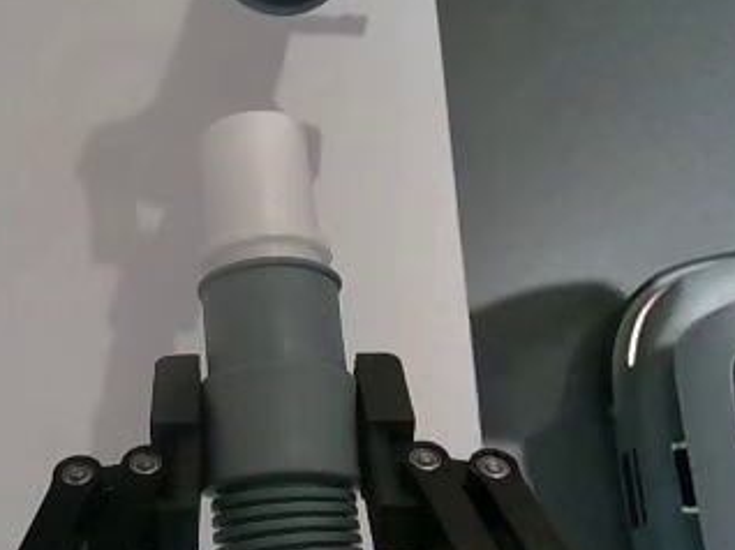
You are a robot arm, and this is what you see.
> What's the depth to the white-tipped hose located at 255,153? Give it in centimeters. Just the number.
19.0
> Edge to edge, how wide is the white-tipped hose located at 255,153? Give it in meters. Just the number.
0.022
